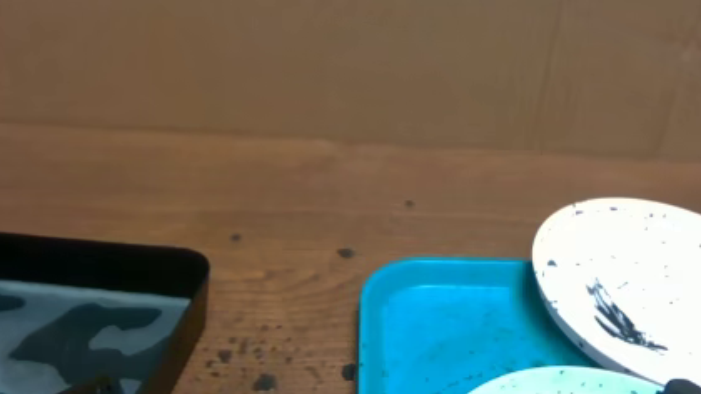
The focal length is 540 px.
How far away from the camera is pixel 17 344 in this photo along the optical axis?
1.063 feet

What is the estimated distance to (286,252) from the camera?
16.59 inches

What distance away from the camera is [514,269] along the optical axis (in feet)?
1.263

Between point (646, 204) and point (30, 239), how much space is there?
1.427ft

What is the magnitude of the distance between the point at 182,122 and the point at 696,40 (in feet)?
1.794

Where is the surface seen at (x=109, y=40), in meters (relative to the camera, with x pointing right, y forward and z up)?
(-0.245, 0.576, 0.159)

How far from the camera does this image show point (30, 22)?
57.5 cm

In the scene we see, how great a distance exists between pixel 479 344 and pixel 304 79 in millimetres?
352

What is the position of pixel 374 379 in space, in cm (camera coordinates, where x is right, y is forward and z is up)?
(1.4, 30.1, -10.2)

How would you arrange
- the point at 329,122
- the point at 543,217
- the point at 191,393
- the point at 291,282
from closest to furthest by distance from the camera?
the point at 191,393, the point at 291,282, the point at 543,217, the point at 329,122

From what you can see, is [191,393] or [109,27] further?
[109,27]

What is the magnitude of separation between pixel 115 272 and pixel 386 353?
0.181 meters

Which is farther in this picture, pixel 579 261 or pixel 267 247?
pixel 267 247

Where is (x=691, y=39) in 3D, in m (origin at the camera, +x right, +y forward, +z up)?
(0.346, 0.526, 0.160)

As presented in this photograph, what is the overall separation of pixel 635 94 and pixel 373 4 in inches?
11.47

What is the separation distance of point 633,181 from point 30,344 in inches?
20.97

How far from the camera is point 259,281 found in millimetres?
392

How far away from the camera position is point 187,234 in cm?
44.4

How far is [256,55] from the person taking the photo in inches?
22.50

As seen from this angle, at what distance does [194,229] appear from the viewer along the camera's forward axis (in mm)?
451

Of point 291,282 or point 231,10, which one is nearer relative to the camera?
point 291,282

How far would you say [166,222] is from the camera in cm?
45.8

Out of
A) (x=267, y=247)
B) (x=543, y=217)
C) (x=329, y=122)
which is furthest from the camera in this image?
(x=329, y=122)
